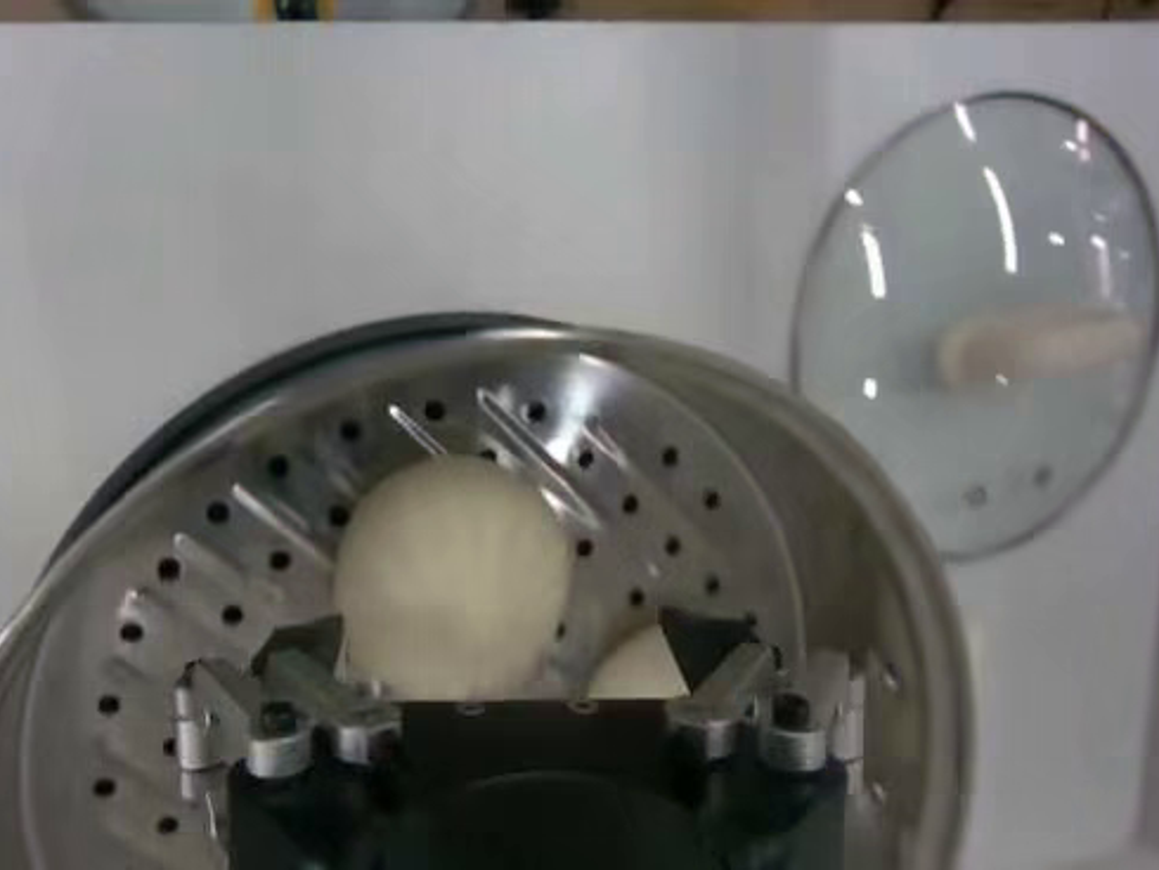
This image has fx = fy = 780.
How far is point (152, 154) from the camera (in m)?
0.35
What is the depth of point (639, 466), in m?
0.28
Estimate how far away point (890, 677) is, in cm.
26.5
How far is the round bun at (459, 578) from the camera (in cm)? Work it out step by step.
Physical span ≈ 7.3 cm
Endpoints: (334, 578), (573, 578)
Span in pixels = 573 − 334 = 239 px
Depth = focal length × physical span ÷ span in pixels = 780 × 7.3 ÷ 239 = 23.8 cm
